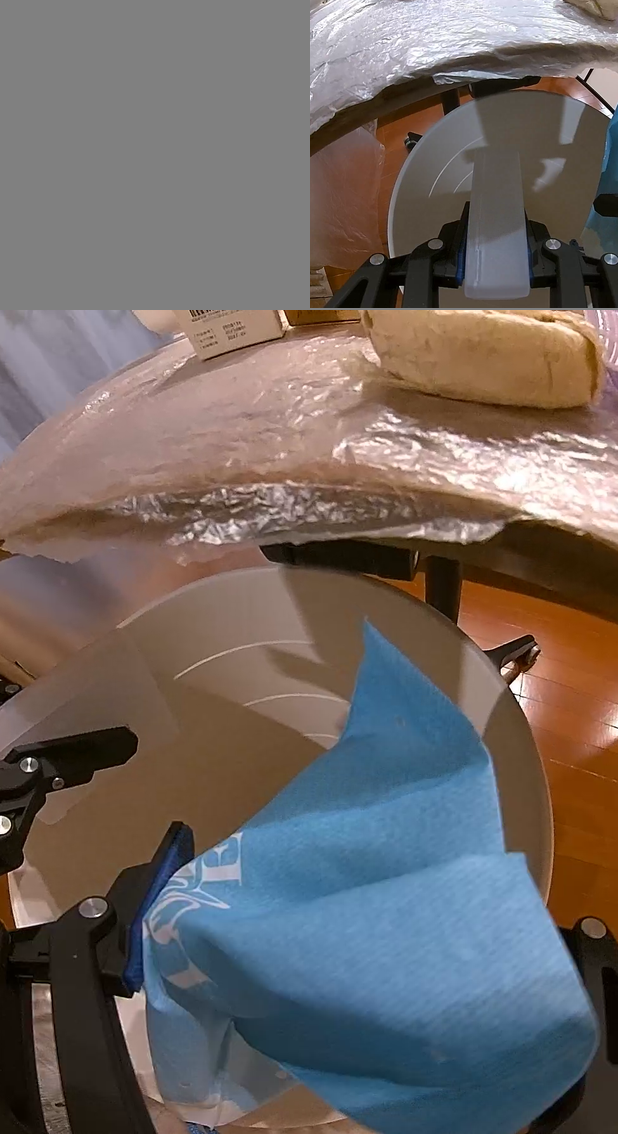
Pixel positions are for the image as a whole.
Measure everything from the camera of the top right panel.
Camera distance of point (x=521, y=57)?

7.3cm.

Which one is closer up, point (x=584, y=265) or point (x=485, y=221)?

Point (x=584, y=265).

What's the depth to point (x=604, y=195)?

10.9cm.

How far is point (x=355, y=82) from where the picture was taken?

7.2cm.

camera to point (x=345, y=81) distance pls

7.3cm.

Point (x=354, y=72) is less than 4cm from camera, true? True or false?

False.

